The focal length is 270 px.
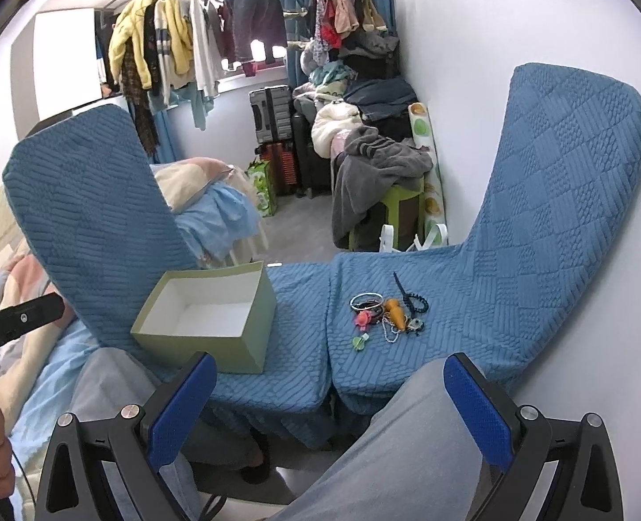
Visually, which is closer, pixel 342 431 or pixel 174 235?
pixel 342 431

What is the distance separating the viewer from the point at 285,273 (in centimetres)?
63.8

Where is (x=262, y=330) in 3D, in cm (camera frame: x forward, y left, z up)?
(45.2, 10.2, -12.0)

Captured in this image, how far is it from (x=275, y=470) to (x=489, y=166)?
3.476ft

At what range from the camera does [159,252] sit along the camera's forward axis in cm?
53.4

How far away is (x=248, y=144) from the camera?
2.261m

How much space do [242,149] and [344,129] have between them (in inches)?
55.63

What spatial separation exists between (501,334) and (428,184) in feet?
2.507

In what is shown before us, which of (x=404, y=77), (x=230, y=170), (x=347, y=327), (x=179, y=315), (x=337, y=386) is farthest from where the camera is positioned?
(x=404, y=77)

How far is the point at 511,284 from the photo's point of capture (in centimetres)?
44.5

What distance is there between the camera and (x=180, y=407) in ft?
0.246

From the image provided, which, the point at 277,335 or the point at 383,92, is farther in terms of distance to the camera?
the point at 383,92

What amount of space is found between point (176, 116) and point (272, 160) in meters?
1.264

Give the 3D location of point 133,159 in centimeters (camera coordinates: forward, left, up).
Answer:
(45.7, 40.3, 22.3)

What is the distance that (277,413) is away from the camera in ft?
1.283

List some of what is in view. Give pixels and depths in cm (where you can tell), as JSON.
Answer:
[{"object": "empty green box", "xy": [206, 317], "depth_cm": 55.2}, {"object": "white wall", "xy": [484, 90], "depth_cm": 55.5}, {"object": "grey trouser leg", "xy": [387, 457]}, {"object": "green stool", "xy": [397, 201], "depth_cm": 94.0}]

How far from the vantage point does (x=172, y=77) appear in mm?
1140

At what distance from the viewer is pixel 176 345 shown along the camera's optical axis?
1.284 feet
